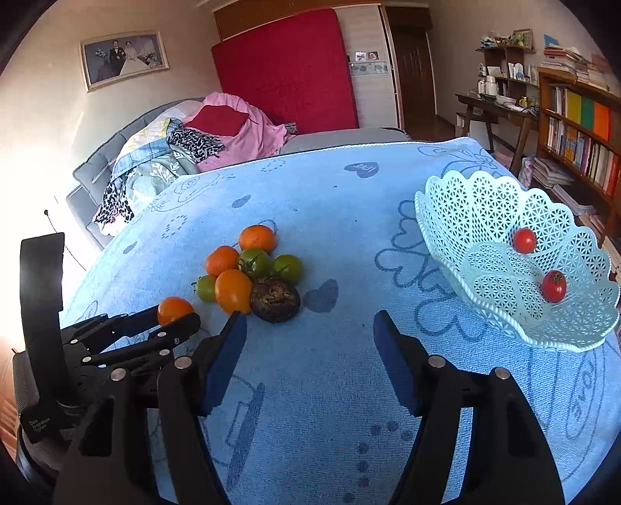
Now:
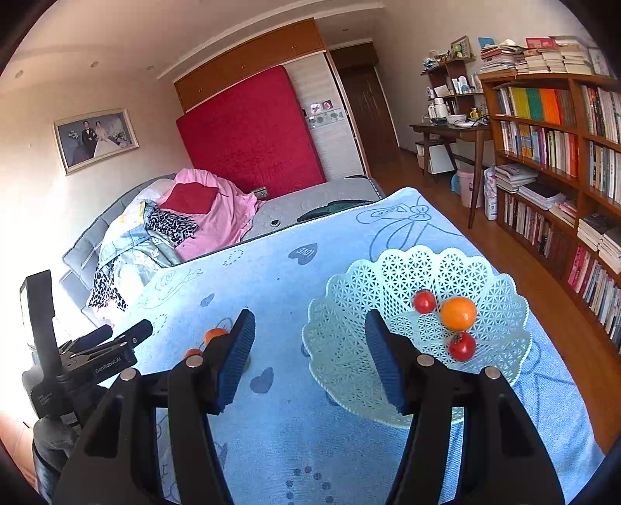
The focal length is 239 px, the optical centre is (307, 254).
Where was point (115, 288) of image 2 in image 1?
[125, 200]
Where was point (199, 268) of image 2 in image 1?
[230, 173]
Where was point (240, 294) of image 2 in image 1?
[285, 197]
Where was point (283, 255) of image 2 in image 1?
[337, 167]
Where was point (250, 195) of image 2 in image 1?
[280, 127]
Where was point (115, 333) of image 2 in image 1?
[119, 238]
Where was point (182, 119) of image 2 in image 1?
[218, 46]
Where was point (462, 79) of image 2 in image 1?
[518, 66]
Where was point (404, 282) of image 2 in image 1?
[491, 210]
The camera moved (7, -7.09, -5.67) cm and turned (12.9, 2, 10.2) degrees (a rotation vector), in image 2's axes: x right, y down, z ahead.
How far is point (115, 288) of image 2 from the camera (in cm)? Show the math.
Same point in image 1: (125, 200)
Lens distortion: too large to triangulate
Estimated depth ≈ 96.0 cm
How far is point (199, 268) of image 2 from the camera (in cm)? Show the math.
Same point in image 1: (230, 173)
Lens distortion: too large to triangulate
Estimated depth ≈ 59.5 cm
